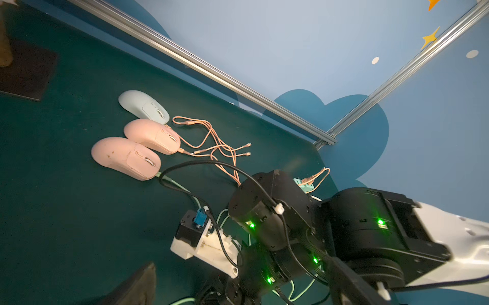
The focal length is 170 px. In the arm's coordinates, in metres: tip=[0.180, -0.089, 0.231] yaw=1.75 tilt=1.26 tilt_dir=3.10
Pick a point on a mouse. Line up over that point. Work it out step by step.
Mouse: pixel (118, 153)
Spot straight below the gripper: (151, 299)
Gap right in the picture: about -0.117 m
Gap up in the picture: about 0.174 m
Picture right, in the arm's axes = (cos(yaw), sin(yaw)) = (cos(1.75), sin(1.75)) = (-0.178, 0.984)
Picture up, in the arm's axes = (-sin(yaw), cos(yaw)) = (-0.984, -0.178)
Move = gap right * picture right + gap up * picture up = -0.117 * (-0.178, 0.984) + 0.174 * (-0.984, -0.178) = (-0.150, -0.146) m
New position = tip + move = (0.180, -0.089) + (-0.150, -0.146) = (0.030, -0.235) m
Distance to move = sqrt((-0.150)^2 + (-0.146)^2) = 0.209 m
Lined up to begin with (within 0.02 m)? 0.209 >= 0.02, so no
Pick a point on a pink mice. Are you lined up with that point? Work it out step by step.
Pink mice: pixel (153, 135)
Spot straight below the gripper: (151, 299)
Gap right in the picture: about -0.082 m
Gap up in the picture: about 0.242 m
Picture right, in the arm's axes = (cos(yaw), sin(yaw)) = (cos(1.75), sin(1.75)) = (-0.178, 0.984)
Picture up, in the arm's axes = (-sin(yaw), cos(yaw)) = (-0.984, -0.178)
Move = gap right * picture right + gap up * picture up = -0.082 * (-0.178, 0.984) + 0.242 * (-0.984, -0.178) = (-0.224, -0.124) m
New position = tip + move = (0.180, -0.089) + (-0.224, -0.124) = (-0.044, -0.213) m
Distance to move = sqrt((-0.224)^2 + (-0.124)^2) = 0.256 m
Lined up (within 0.02 m)? 0.256 >= 0.02, so no
